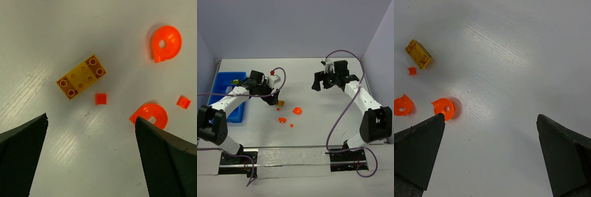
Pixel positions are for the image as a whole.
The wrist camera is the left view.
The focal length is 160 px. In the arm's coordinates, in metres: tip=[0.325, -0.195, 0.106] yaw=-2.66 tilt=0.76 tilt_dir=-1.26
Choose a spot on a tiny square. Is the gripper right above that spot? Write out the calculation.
Tiny square: pixel (100, 99)
Where the gripper would land: (83, 103)
Gap right in the image ≈ 0.026 m
Gap up in the image ≈ 0.006 m
Image right, in the arm's axes = (cos(yaw), sin(yaw)) = (cos(-2.66), sin(-2.66)) = (-0.886, -0.463)
Image up, in the arm's axes = (-sin(yaw), cos(yaw)) = (0.463, -0.886)
Move = gap right × image right + gap up × image up = 0.026 × (-0.886, -0.463) + 0.006 × (0.463, -0.886) = (-0.020, -0.017) m
Goal = tip + move = (0.325, -0.195) + (-0.020, -0.017) = (0.305, -0.212) m
Length of the move = √((-0.020)² + (-0.017)²) = 0.026 m
Lined up (within 0.02 m)? 0.026 ≥ 0.02, so no
